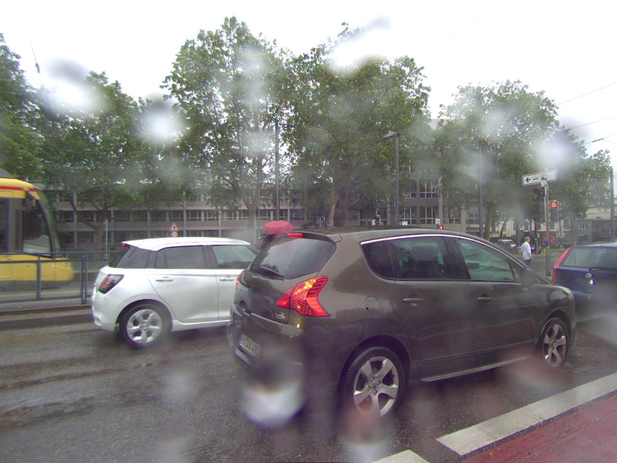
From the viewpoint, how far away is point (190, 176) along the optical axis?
3742cm

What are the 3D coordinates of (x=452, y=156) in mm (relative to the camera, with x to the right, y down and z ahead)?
(18012, -9033, 47154)

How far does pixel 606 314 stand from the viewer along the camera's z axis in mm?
6098

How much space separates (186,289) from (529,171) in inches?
640

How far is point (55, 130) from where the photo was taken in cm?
4186

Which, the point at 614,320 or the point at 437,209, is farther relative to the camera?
the point at 437,209

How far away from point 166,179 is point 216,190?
1496 cm

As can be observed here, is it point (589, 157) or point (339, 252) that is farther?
point (589, 157)

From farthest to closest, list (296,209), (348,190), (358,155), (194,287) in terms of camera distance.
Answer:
1. (296,209)
2. (348,190)
3. (358,155)
4. (194,287)

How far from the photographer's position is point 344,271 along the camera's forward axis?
3054mm

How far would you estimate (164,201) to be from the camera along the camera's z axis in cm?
6045

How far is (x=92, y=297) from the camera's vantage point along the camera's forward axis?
16.6 feet

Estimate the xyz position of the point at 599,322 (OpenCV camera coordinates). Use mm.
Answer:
(4796, 1440, 6147)

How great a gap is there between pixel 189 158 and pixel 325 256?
33286 mm

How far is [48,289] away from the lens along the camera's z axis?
7.26 m

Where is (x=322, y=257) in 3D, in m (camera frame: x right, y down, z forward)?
(0.11, 0.19, 2.97)

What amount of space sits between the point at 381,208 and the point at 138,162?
33.2 m

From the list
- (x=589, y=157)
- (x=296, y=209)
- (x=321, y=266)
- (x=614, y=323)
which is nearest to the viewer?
(x=321, y=266)

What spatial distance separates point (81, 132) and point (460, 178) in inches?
1764

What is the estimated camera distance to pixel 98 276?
5.17 metres

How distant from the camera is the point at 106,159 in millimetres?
44734

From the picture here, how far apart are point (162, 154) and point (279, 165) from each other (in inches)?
466

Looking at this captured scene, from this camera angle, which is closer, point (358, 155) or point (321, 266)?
point (321, 266)
